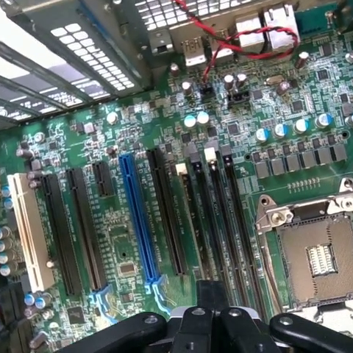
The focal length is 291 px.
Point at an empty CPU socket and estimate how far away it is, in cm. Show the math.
Pixel: (320, 253)
Opposite edges: (313, 219), (330, 301)
Apparent size = √((330 − 313)² + (301 − 219)²) = 84 px
Real size ≈ 5.7 cm
Distance from the camera = focal length × real size / apparent size = 291 × 5.7 / 84 = 19.7 cm
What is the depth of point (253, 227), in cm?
20.2
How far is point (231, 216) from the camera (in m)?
0.201
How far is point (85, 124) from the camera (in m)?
0.215
